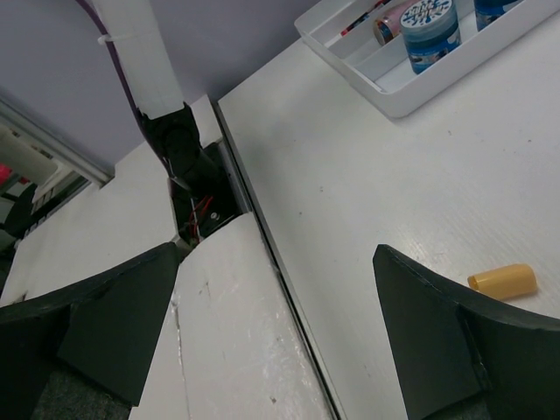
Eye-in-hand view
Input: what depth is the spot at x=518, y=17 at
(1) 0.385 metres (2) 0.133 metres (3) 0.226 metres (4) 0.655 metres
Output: (1) 0.385 metres
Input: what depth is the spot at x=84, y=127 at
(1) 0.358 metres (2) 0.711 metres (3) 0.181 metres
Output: (2) 0.711 metres
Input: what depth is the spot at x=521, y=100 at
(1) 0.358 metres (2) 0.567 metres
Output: (1) 0.358 metres
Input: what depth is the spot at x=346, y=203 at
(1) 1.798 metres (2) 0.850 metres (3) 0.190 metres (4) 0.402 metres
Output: (4) 0.402 metres
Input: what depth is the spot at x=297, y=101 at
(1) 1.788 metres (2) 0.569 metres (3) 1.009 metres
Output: (2) 0.569 metres
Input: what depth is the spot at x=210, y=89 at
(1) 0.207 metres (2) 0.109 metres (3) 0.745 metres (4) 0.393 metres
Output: (3) 0.745 metres
